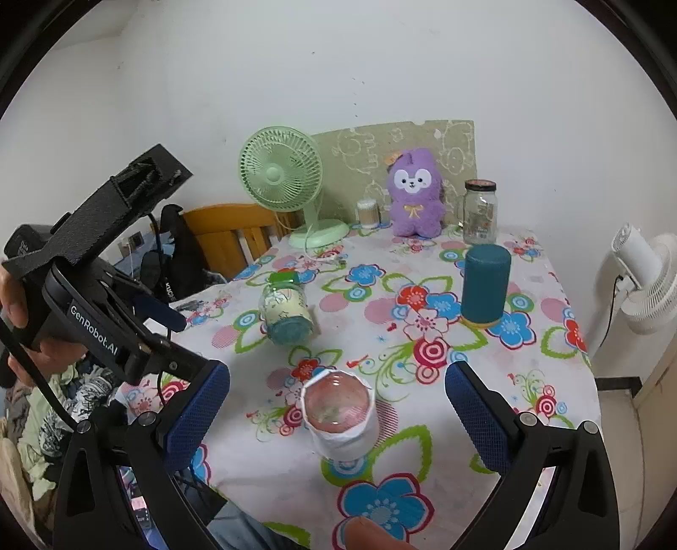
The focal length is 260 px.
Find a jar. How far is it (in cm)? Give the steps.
Pixel: (288, 307)
Edges: (261, 320), (307, 306)
Apparent span = √((307 - 261)² + (320 - 306)²) = 48 px
Real span ≈ 6.7 cm
Distance from the camera = focal length × real span / apparent span = 260 × 6.7 / 48 = 36.3 cm
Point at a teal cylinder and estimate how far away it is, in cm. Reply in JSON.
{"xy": [485, 286], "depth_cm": 28.6}
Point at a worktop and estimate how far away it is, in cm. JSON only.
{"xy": [529, 381], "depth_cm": 22.9}
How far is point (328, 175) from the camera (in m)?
0.718
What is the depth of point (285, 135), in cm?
49.0
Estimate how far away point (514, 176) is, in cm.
50.2
